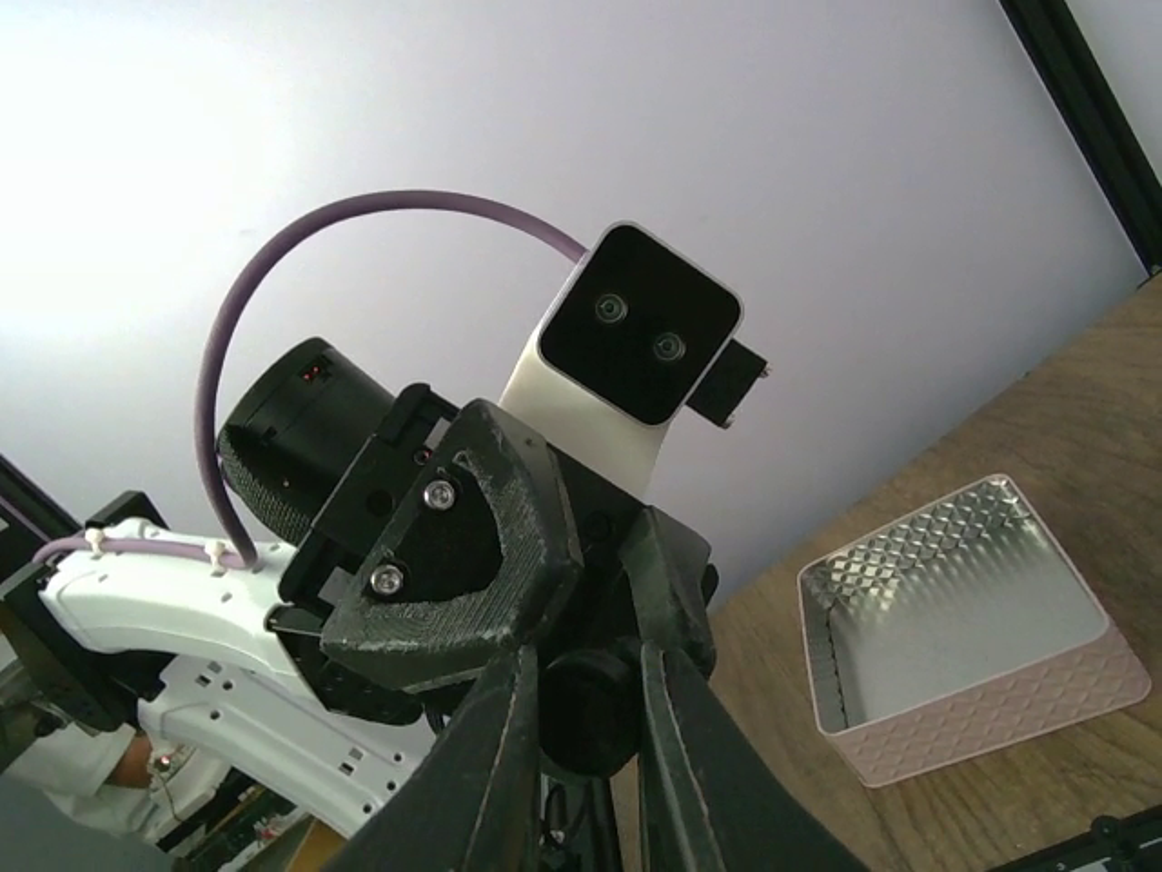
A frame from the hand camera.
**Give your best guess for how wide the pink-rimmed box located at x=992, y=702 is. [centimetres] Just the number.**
19.1

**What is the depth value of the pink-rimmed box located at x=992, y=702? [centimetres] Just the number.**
38.8

